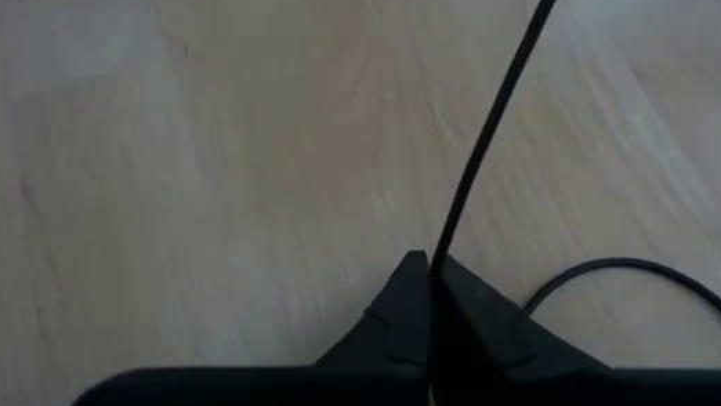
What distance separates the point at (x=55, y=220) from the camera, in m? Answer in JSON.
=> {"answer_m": 0.11}
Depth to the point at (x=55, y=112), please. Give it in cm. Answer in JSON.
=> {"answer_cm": 12}
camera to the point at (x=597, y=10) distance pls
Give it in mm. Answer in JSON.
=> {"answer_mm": 134}
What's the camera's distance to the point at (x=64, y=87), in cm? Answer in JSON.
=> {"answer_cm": 12}
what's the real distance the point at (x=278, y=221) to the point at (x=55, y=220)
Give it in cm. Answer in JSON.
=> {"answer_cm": 5}
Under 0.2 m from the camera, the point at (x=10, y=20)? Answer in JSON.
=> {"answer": true}
